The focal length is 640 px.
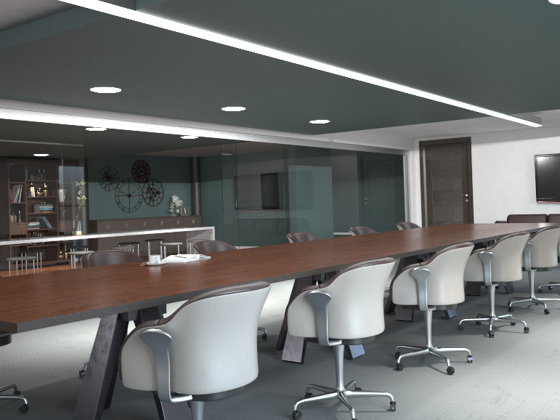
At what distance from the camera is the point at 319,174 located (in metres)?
9.87

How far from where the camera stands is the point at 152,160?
48.8 feet

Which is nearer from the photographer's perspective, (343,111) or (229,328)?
(229,328)

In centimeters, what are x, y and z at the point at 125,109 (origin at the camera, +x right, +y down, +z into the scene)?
(-155, -101, 652)

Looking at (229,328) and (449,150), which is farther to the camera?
(449,150)

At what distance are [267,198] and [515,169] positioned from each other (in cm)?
491

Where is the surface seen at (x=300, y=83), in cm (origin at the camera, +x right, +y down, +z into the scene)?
(17, -106, 537)

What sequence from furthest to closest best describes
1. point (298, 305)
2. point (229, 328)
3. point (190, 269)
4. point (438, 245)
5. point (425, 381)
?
point (438, 245) → point (425, 381) → point (190, 269) → point (298, 305) → point (229, 328)

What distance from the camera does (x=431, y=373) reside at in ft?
12.5

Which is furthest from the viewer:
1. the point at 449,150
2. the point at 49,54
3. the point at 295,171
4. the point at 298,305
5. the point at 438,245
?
the point at 449,150

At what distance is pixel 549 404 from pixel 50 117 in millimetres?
5027

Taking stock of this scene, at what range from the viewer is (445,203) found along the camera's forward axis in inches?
473

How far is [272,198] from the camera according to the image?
29.3 ft

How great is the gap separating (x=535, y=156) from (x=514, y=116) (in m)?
3.08

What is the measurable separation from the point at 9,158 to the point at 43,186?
0.41m

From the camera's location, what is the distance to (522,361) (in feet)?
13.1

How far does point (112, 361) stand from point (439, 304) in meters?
1.90

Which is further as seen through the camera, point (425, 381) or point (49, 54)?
point (49, 54)

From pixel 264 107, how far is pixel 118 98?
1509 millimetres

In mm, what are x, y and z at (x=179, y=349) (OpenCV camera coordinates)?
(-341, 477, 2227)

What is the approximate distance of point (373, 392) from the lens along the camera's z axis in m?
3.18

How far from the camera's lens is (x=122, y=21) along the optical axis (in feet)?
11.3

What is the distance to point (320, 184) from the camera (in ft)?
32.4
